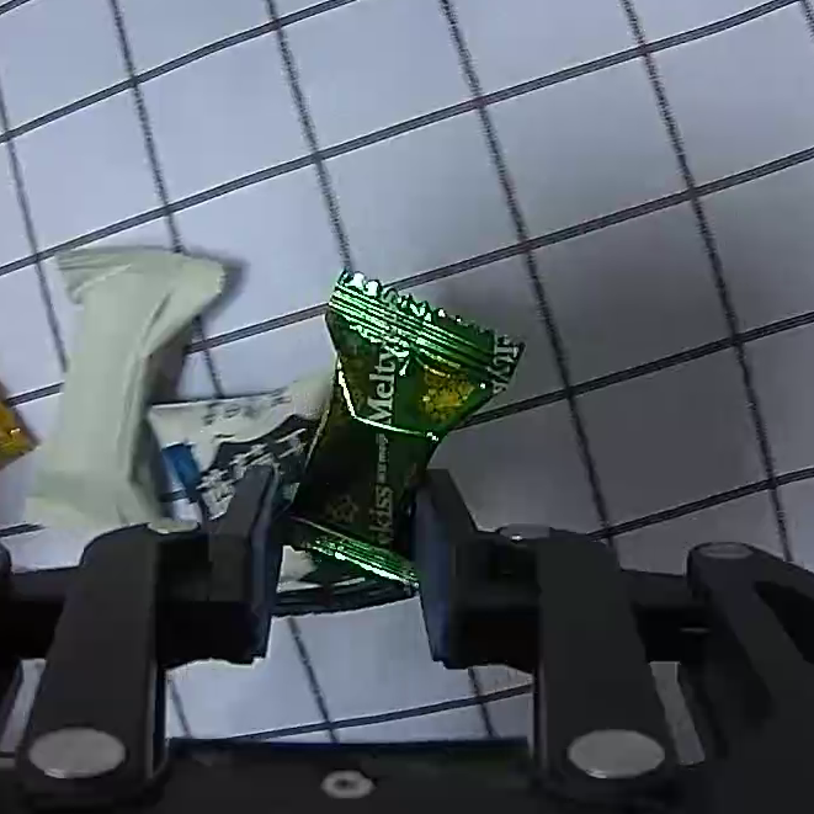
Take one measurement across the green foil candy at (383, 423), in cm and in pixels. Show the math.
Real size ≈ 4.2 cm
Edges: (327, 556), (434, 306)
Apparent size = √((434 - 327)² + (556 - 306)²) = 272 px
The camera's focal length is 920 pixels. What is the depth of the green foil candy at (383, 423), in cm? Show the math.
Distance from the camera = focal length · real size / apparent size = 920 · 4.2 / 272 = 14.2 cm
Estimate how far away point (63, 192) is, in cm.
22.8
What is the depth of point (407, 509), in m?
0.134
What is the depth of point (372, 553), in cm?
13.5
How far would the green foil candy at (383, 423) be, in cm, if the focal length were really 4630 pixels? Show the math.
Distance from the camera = focal length · real size / apparent size = 4630 · 4.2 / 272 = 71.5 cm
